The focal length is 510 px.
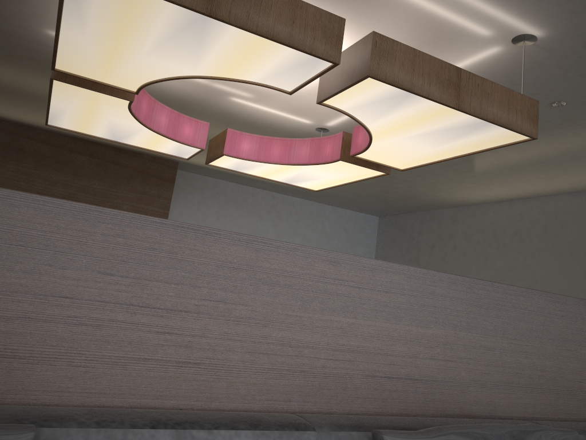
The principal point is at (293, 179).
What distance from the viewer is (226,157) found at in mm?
4117

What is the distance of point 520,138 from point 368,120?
846 mm

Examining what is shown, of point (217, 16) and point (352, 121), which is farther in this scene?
point (352, 121)

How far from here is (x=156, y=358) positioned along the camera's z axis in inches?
41.8

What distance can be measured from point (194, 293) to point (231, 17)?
127 cm

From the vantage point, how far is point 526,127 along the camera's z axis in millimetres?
2741

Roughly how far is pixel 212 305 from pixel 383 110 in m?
1.83

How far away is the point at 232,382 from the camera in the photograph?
1.13 metres

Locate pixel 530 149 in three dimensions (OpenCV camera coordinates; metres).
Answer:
(2.20, -0.29, 4.69)

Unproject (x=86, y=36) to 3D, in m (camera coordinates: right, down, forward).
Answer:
(-0.95, -0.66, 2.32)

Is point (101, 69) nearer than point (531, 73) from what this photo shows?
Yes

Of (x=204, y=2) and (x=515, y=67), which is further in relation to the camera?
(x=515, y=67)

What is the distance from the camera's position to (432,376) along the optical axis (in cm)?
138

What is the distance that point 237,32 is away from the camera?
2092 mm

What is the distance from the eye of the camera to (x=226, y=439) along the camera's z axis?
956 millimetres

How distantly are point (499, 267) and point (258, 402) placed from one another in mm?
6159

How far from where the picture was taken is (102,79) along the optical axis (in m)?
2.81

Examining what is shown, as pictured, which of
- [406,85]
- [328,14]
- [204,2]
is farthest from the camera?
[406,85]

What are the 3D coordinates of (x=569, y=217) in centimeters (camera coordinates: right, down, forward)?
(322, 43, 590)

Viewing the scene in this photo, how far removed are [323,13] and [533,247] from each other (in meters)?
5.15

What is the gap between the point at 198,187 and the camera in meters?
7.75

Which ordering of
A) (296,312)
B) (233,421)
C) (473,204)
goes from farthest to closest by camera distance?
1. (473,204)
2. (296,312)
3. (233,421)

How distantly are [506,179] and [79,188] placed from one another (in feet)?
17.2
